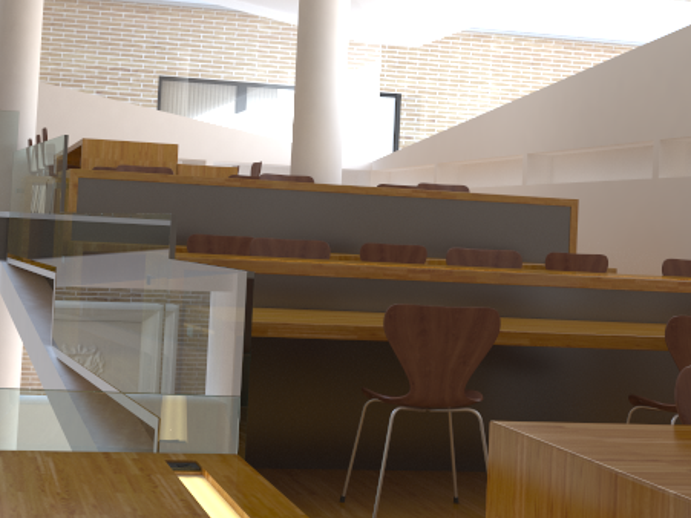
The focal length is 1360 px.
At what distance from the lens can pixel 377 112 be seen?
1586cm

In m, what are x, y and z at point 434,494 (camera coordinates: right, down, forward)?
(0.31, 0.83, 4.91)

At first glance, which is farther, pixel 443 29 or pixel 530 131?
pixel 443 29

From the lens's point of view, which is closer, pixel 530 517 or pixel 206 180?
pixel 530 517

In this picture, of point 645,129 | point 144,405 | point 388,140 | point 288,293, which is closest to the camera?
point 144,405

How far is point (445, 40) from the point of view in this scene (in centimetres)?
1372

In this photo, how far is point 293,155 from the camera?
11178mm

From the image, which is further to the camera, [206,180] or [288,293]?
[206,180]

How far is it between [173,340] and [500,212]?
3.94m

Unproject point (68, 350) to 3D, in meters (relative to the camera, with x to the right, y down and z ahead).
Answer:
(-1.48, 0.49, 7.23)

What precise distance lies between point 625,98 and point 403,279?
4824 mm

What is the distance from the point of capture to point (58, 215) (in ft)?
25.6

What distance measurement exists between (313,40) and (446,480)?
254 inches

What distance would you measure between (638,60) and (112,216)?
4.69m

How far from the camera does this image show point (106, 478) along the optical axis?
3570 millimetres

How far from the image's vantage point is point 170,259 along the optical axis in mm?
5083

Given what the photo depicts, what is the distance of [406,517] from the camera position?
448 centimetres

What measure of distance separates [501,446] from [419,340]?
213 centimetres

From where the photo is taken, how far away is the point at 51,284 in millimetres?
9540

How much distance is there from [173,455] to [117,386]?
6.58ft

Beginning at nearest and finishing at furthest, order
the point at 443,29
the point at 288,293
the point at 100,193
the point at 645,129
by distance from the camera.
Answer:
the point at 288,293 → the point at 100,193 → the point at 645,129 → the point at 443,29

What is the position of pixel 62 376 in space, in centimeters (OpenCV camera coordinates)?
(-151, 62, 722)

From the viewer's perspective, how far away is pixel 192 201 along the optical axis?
26.2 feet
